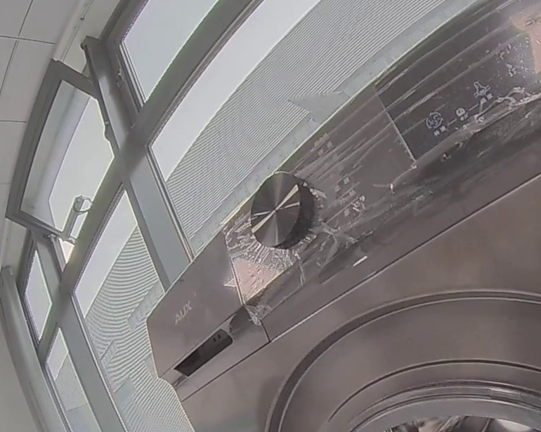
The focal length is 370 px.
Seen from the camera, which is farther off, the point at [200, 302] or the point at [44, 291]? point at [44, 291]
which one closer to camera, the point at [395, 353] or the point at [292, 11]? point at [395, 353]
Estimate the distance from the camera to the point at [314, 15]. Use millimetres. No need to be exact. 1299
